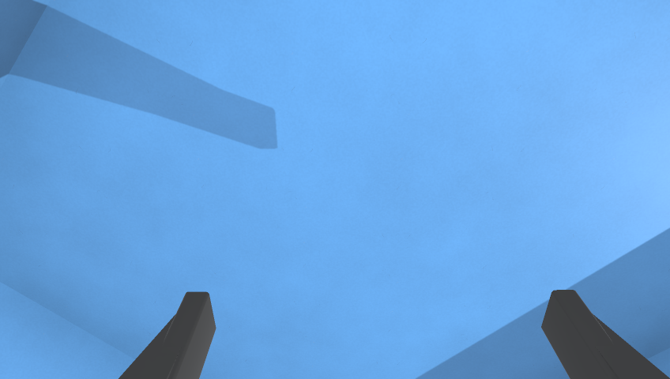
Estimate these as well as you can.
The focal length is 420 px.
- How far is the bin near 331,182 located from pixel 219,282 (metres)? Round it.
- 0.07 m.
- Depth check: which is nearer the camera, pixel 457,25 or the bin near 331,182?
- Pixel 457,25.
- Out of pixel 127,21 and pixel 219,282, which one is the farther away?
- Pixel 219,282.
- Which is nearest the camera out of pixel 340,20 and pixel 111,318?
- Pixel 340,20.
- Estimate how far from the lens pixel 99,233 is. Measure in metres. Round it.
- 0.17 m.
